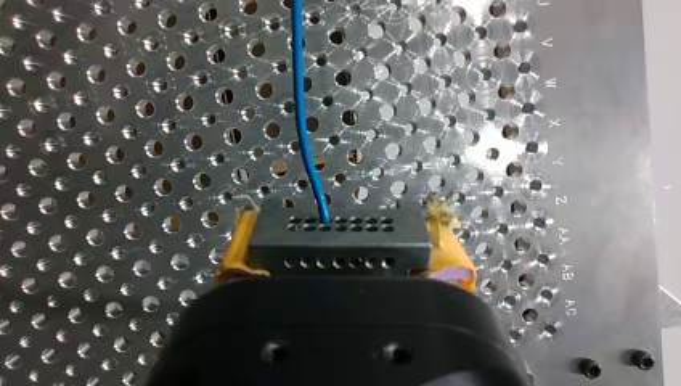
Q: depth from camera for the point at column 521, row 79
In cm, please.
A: 24.9
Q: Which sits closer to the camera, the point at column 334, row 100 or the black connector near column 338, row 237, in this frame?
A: black connector near column 338, row 237
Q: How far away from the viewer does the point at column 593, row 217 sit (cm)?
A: 26.2
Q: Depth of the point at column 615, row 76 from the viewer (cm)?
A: 25.1
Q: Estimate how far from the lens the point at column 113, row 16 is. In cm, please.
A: 23.9
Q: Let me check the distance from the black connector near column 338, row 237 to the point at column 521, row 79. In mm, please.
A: 181
